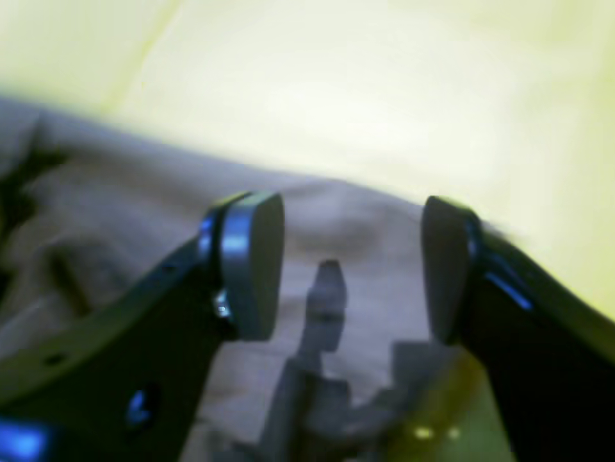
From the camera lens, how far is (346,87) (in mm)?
216

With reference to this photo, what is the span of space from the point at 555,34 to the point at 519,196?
0.114 metres

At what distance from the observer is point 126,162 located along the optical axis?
7.91 inches

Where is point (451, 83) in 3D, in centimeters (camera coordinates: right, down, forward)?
(9.1, -9.3, 21.2)

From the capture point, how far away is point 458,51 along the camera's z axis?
0.215 m

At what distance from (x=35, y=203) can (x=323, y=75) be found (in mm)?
174

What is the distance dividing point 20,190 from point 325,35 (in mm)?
192

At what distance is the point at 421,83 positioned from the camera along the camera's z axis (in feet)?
0.700

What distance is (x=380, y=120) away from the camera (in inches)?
8.33

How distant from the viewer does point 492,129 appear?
0.675 feet

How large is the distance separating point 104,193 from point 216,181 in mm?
58

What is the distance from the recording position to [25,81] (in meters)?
0.231

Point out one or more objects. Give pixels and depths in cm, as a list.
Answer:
- T-shirt (97, 224): 19.8 cm

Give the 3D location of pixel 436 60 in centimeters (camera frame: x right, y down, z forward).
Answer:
(8.2, -10.8, 21.5)

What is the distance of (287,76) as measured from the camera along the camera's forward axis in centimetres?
21.9
